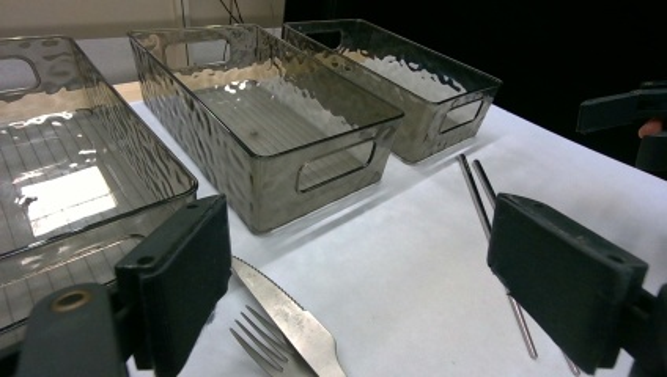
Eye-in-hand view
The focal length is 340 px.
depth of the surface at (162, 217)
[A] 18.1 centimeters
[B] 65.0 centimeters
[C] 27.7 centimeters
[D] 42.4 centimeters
A

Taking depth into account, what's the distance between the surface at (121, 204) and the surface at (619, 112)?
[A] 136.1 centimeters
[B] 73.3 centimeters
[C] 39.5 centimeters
C

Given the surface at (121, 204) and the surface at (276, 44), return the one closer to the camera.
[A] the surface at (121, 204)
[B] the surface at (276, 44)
A

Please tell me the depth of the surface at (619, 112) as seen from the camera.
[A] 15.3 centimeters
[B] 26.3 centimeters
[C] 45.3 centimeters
B

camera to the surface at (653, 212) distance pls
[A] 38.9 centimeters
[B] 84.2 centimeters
A

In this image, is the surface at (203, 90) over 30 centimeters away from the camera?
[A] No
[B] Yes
B

